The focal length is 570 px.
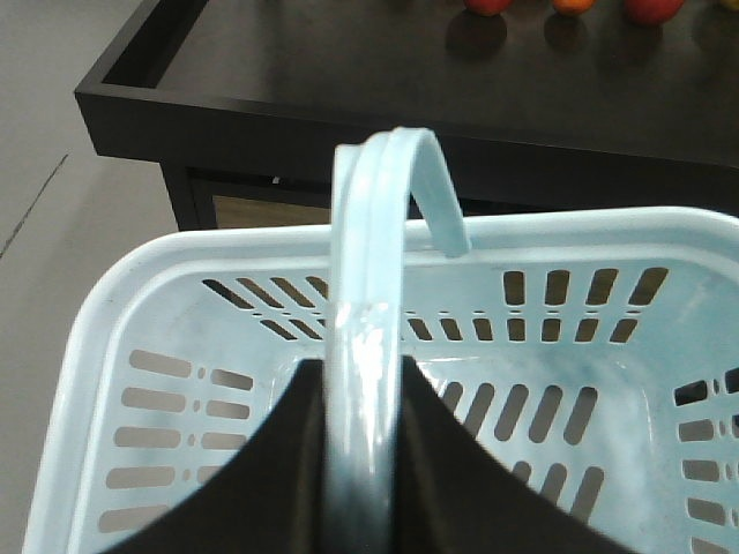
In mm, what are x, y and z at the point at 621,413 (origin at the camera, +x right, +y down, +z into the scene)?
(135, 83, 296)

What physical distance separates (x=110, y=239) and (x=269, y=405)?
4.261 feet

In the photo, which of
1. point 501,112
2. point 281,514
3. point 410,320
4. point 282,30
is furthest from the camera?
point 282,30

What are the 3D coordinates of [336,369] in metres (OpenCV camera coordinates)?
(-0.004, 0.021, 0.103)

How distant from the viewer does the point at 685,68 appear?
3.041ft

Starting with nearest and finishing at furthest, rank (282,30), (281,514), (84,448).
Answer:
1. (281,514)
2. (84,448)
3. (282,30)

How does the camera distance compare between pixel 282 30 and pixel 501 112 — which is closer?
pixel 501 112

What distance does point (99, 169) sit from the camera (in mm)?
1644

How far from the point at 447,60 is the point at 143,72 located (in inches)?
18.02

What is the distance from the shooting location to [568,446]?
0.995 ft

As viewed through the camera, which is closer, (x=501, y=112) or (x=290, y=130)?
(x=290, y=130)

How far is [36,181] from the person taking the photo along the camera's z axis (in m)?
1.60

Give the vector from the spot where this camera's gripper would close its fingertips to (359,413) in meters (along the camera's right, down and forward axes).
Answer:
(0.000, -0.002, -0.021)

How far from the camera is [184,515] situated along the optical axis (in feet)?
0.23

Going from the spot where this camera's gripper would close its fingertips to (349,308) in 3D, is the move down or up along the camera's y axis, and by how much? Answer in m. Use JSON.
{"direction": "up", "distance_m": 0.020}

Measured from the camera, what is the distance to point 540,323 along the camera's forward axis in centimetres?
28.9

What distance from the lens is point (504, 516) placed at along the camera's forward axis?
0.220ft

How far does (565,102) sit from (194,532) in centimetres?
89.0

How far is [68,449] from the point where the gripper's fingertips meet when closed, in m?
0.15

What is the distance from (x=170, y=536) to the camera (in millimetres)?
63

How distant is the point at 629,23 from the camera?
3.324 feet

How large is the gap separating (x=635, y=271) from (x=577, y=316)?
0.06 metres

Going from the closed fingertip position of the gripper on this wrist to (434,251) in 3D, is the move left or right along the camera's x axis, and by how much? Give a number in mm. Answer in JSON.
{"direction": "right", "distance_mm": 30}

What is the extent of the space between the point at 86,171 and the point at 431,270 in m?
1.63

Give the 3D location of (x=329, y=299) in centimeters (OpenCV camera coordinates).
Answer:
(-0.5, 0.9, 11.0)

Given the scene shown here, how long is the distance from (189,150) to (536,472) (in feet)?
1.92

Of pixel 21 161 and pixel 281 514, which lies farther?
pixel 21 161
